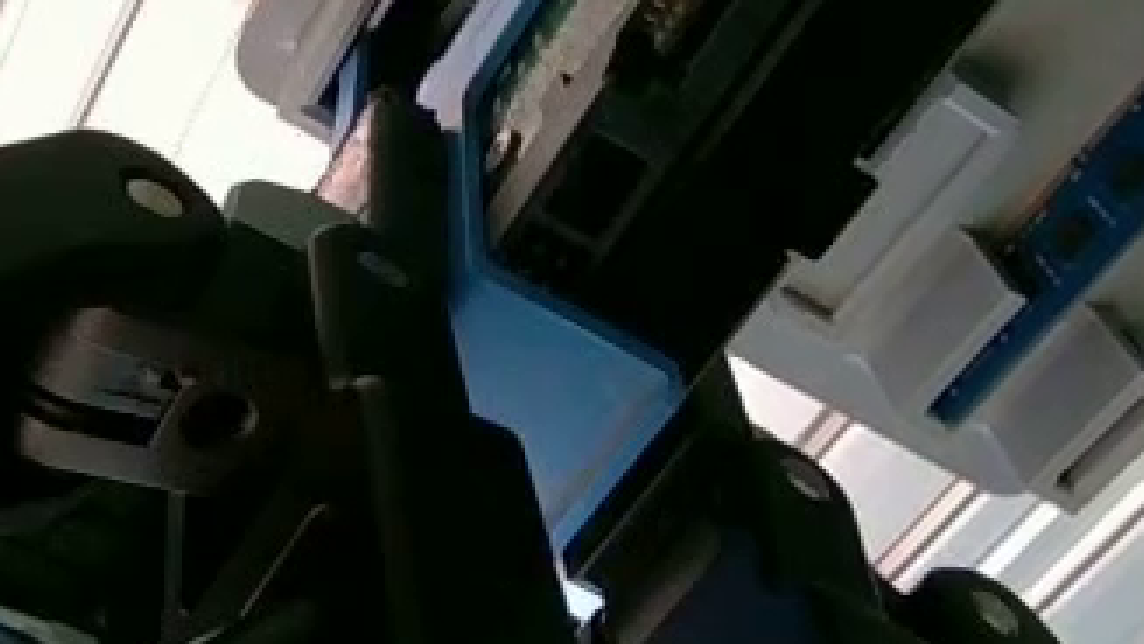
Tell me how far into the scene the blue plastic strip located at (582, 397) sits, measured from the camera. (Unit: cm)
About 12.7 centimeters
